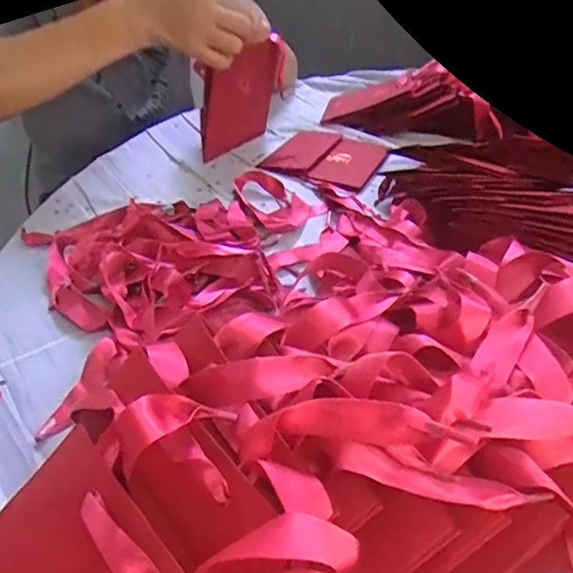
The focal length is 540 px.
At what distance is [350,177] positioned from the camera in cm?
69.0

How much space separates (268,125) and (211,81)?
19.3cm

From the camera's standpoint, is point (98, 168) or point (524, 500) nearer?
point (524, 500)

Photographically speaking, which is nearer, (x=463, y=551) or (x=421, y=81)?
(x=463, y=551)

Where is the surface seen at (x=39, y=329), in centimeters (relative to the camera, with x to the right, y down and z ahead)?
(-20.1, 3.5, 44.0)

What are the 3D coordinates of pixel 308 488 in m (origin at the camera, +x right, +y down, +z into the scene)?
(0.010, 0.087, 0.231)

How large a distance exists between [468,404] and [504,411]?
0.94 inches

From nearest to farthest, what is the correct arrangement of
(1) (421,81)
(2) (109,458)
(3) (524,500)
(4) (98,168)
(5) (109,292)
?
1. (3) (524,500)
2. (2) (109,458)
3. (5) (109,292)
4. (4) (98,168)
5. (1) (421,81)

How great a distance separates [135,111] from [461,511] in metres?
0.834

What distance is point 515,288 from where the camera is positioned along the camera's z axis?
0.331 m

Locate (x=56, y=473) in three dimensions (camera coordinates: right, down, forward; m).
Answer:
(-0.114, 0.092, 0.267)

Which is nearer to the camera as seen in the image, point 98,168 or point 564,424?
point 564,424

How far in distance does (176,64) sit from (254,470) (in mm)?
808

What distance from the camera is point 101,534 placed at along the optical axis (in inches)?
9.38

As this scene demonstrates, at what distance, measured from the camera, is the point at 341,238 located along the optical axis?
21.76 inches

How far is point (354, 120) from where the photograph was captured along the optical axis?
0.818 m

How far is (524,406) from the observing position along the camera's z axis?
24.8 centimetres

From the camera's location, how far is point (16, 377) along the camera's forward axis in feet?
1.293

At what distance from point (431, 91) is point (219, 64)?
35.9 centimetres

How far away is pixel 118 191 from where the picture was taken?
74.2cm

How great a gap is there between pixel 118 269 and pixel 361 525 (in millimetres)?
314

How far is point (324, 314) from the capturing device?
29.6 centimetres

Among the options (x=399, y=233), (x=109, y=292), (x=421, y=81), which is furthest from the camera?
(x=421, y=81)
